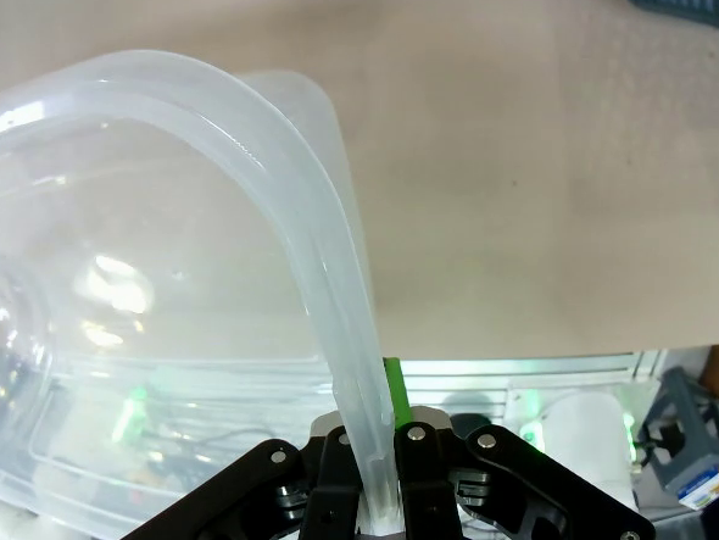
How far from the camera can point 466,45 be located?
23.9 cm

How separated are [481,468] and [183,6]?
30.3 cm

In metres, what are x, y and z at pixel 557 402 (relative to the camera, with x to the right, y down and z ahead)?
(0.277, 0.185, 0.559)

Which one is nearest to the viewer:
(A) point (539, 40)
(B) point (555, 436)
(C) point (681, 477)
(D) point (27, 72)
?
(A) point (539, 40)

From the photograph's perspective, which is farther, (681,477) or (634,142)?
(681,477)

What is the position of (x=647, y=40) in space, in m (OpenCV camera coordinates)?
(0.182, -0.148, 0.213)

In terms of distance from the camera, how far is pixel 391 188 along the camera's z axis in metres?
0.297

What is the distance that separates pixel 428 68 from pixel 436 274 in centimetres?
15.1

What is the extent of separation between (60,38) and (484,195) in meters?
0.345

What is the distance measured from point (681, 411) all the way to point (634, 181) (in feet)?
5.253

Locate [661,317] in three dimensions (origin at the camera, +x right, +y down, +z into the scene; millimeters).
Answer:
(263, 39, 323)

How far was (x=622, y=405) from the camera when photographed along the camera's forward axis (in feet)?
1.832

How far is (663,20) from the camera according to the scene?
0.664ft

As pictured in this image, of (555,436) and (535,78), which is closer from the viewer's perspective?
(535,78)

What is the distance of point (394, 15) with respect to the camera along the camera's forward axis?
23.4 cm

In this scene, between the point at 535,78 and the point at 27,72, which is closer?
the point at 535,78

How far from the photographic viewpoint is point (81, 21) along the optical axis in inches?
9.73

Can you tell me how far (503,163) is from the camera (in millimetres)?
276

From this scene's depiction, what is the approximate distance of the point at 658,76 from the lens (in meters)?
0.223

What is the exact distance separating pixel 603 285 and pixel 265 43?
0.304 m

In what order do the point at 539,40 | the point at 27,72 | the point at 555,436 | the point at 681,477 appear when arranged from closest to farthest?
the point at 539,40 < the point at 27,72 < the point at 555,436 < the point at 681,477

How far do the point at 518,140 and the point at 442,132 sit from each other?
50mm

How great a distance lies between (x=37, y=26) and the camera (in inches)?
9.78
